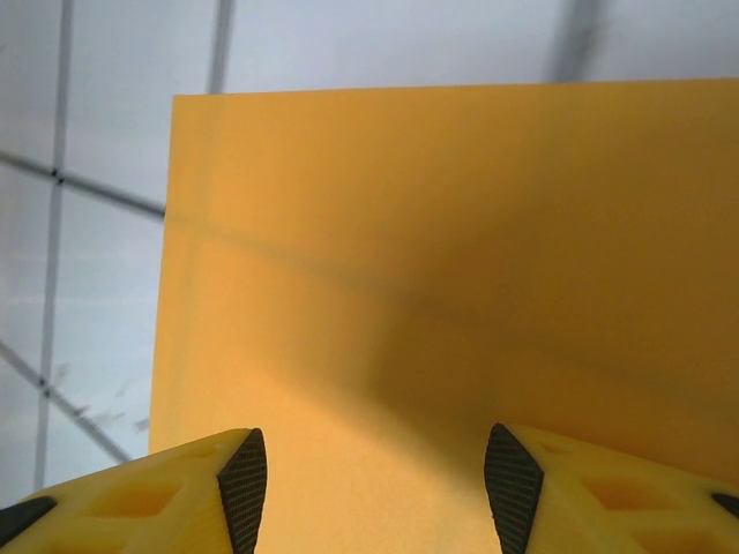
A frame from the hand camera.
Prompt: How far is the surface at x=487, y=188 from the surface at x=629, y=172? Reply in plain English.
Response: As the crow flies, the surface at x=487, y=188 to the surface at x=629, y=172 is 1 in.

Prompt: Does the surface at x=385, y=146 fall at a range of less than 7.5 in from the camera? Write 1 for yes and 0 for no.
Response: 1

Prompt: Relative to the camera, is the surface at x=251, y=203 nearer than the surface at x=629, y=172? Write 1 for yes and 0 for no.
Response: 0

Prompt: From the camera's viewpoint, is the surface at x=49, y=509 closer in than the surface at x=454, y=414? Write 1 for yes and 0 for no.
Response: 1

